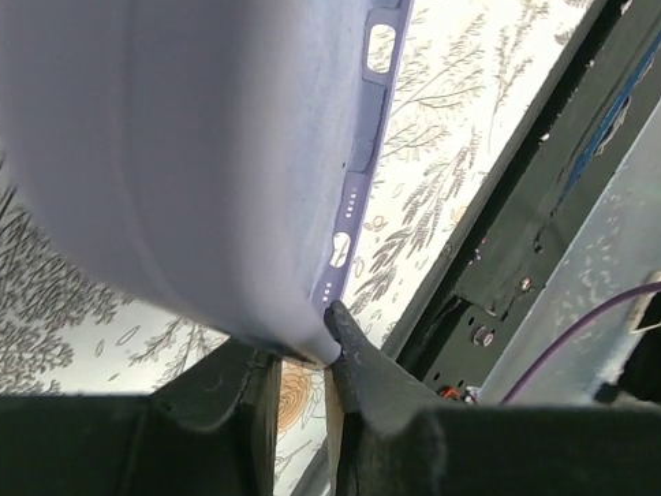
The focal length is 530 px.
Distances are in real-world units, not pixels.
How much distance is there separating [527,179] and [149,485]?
12.45 inches

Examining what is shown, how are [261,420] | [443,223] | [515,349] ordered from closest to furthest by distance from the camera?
1. [261,420]
2. [443,223]
3. [515,349]

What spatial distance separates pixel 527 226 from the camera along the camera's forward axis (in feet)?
1.128

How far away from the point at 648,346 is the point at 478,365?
71.9 cm

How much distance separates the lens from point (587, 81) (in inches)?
12.52

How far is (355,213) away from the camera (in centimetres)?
16.5

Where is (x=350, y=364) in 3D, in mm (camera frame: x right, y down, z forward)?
(4, 21, 97)

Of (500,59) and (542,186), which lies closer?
(500,59)

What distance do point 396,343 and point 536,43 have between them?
0.565 ft

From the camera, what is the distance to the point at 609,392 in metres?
0.701

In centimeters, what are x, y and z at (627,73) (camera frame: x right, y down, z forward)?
(19.0, -11.2, 34.5)

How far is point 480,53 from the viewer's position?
0.782 feet

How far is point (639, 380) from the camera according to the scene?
0.955 meters

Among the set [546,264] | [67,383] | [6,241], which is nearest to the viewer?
[6,241]

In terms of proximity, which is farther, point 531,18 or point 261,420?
point 531,18

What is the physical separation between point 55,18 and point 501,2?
0.214m

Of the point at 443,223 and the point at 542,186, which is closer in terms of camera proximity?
the point at 443,223

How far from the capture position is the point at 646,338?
0.940 m

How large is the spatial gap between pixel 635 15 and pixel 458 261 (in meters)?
0.185

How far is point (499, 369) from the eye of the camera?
1.392 feet

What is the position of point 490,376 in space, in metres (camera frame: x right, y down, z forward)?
(0.124, 0.099, 0.416)

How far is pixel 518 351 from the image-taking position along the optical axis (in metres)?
0.436
